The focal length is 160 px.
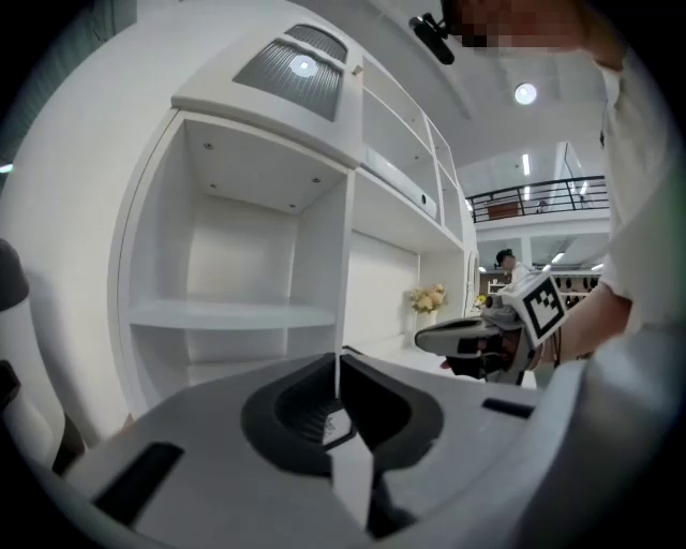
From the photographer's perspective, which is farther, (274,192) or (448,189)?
(448,189)

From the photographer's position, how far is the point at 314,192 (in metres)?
0.307

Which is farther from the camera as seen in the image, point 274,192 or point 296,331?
point 296,331

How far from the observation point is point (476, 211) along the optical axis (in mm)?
3645

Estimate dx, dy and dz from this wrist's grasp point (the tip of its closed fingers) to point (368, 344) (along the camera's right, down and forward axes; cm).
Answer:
(9.1, 22.1, 48.5)

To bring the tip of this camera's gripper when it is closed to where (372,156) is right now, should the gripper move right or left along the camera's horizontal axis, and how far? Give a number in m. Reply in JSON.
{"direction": "right", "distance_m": 0.051}

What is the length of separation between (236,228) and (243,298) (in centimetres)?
17.4

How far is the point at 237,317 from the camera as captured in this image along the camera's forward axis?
0.157m

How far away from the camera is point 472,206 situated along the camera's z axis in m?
3.729

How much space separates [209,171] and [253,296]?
11.54 inches

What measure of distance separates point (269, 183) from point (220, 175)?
0.316ft

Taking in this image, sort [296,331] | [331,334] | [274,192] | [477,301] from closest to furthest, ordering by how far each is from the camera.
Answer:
[331,334], [274,192], [296,331], [477,301]

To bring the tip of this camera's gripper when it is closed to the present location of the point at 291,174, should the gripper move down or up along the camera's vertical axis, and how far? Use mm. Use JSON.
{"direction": "up", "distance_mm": 226}

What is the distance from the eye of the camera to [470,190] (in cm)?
411.5

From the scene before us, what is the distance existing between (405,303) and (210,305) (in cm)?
77.6

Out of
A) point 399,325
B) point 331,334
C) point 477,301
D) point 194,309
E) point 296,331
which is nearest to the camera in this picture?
point 194,309

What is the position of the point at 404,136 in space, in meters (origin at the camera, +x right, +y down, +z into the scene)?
(0.214, -0.476, 0.440)

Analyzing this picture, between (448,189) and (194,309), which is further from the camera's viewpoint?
(448,189)

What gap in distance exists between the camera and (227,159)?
0.629 ft

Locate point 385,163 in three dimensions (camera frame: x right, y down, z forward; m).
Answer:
(0.090, -0.234, 0.297)

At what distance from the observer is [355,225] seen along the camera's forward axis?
528 mm

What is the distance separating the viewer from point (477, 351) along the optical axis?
0.463ft

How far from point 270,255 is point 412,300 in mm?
657

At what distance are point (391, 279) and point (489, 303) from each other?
0.523 m

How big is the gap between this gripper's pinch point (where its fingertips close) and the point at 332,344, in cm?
13.8

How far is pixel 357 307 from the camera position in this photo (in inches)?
22.89

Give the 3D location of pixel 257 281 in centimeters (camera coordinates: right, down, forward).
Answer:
(-21.6, 1.9, 38.4)
